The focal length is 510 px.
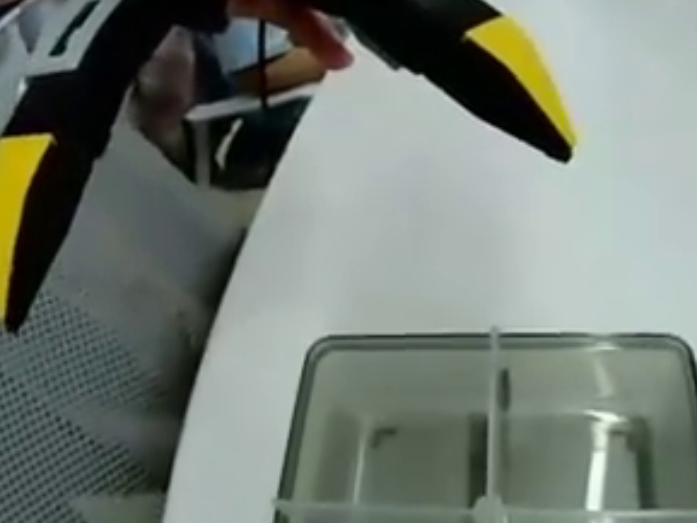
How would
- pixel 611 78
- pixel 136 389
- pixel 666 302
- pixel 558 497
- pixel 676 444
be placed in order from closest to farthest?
pixel 676 444 < pixel 558 497 < pixel 666 302 < pixel 136 389 < pixel 611 78

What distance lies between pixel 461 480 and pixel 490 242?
11.3 centimetres

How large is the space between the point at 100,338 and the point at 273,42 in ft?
2.11

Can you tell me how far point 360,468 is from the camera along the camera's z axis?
17.2 centimetres

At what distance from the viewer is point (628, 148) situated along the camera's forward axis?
0.25 metres

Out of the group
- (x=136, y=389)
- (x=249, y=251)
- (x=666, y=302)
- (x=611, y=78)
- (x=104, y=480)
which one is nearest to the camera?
(x=666, y=302)

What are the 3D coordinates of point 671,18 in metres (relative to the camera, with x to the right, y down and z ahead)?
(0.272, -0.253, 0.374)

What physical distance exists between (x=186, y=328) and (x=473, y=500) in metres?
0.17

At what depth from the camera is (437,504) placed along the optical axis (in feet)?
0.51

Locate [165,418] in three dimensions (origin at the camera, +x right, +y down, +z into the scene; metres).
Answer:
(-0.092, 0.069, 0.231)

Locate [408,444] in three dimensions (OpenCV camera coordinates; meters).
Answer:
(0.020, 0.065, 0.173)

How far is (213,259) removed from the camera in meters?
0.27

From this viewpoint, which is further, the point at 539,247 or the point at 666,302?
the point at 539,247

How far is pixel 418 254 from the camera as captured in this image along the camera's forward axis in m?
0.24

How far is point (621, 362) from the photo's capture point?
12.9cm

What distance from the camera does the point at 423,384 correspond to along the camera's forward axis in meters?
0.16

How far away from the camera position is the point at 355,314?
8.74 inches

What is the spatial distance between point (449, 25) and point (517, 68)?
24 mm

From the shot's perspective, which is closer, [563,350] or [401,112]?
[563,350]

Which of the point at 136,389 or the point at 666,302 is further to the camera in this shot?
the point at 136,389

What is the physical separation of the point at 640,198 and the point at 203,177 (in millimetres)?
940

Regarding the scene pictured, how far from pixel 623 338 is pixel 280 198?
8.44 inches

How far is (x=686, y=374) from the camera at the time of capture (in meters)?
0.12
